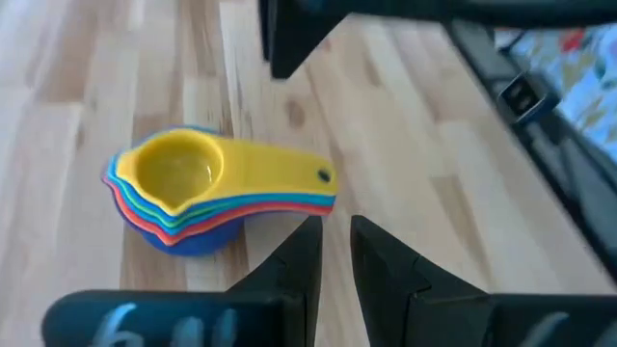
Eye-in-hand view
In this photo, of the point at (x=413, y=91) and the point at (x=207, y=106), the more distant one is the point at (x=413, y=91).
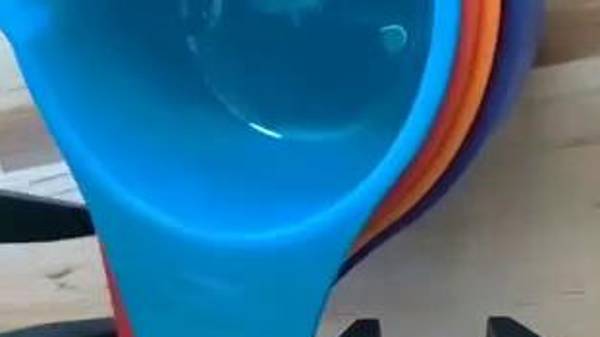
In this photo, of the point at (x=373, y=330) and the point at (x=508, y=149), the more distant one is the point at (x=508, y=149).
